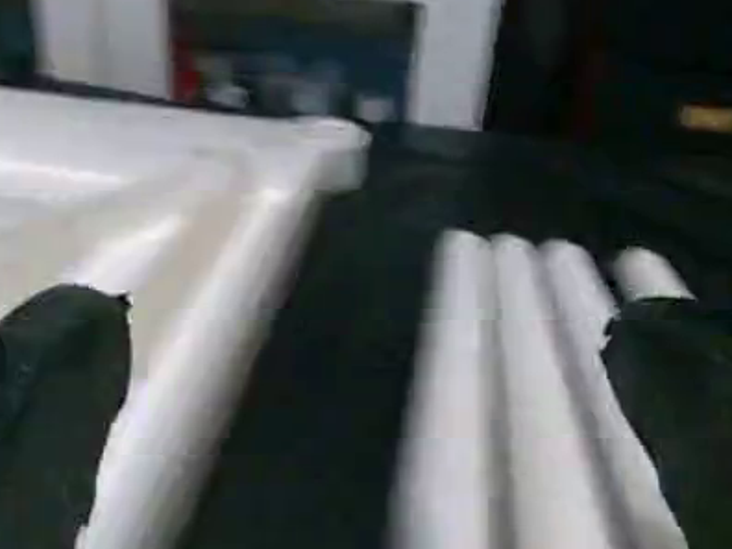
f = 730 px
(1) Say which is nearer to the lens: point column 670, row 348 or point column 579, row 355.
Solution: point column 670, row 348
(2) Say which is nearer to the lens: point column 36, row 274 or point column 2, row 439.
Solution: point column 2, row 439
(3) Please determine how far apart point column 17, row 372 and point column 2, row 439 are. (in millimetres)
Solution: about 8mm
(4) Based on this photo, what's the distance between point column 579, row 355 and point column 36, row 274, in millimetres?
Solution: about 286mm
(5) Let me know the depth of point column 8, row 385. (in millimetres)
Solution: about 69mm
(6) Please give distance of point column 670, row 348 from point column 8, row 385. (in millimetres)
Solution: about 73mm
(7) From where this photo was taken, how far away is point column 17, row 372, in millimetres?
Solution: about 71mm
